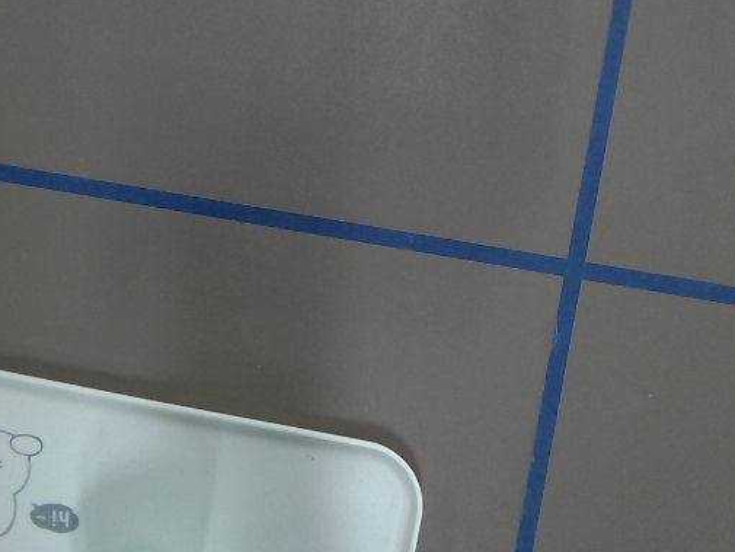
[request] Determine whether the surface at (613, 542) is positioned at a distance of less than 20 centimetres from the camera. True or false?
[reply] False.
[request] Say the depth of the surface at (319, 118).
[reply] Roughly 38.3 centimetres from the viewpoint.
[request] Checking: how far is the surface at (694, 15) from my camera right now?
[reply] Close to 38.5 centimetres.
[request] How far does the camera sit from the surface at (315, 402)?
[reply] About 38.4 centimetres.
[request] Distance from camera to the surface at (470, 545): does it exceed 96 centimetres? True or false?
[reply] False.
